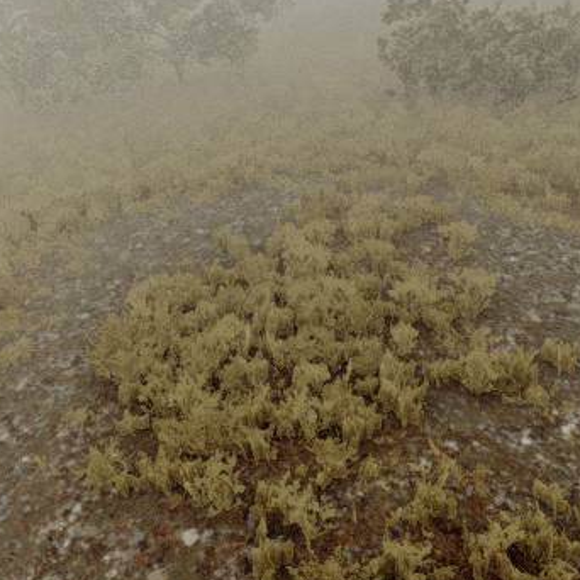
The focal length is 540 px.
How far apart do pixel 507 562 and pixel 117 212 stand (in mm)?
10662

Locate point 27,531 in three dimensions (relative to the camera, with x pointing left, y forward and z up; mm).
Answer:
(2583, 5301, -2346)

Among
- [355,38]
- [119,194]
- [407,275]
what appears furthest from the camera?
[355,38]

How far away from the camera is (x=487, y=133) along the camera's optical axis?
1361cm

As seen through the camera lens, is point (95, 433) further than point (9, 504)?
Yes

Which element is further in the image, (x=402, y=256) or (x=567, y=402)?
(x=402, y=256)

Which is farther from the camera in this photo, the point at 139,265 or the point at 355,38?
the point at 355,38

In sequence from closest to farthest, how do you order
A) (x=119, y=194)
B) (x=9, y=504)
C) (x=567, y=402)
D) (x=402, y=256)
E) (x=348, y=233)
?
1. (x=9, y=504)
2. (x=567, y=402)
3. (x=402, y=256)
4. (x=348, y=233)
5. (x=119, y=194)

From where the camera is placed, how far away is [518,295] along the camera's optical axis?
828 centimetres

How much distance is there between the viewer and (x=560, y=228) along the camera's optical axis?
10.0 m

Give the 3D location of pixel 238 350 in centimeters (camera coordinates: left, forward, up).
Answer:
(72, 732, -78)

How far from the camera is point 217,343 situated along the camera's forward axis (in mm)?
7545

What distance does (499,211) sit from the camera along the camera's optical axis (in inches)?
427

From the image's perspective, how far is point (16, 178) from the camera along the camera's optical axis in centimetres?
1458

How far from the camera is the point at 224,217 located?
11.7 metres

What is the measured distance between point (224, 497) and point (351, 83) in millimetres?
18853

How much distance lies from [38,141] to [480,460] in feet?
56.9

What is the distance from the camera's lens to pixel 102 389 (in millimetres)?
7059

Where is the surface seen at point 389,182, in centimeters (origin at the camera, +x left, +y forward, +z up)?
(-225, 1266, 254)

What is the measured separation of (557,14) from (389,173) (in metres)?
11.8

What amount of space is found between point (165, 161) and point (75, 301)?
6.45m

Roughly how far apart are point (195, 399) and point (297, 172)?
8.57 metres

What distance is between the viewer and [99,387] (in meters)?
7.09
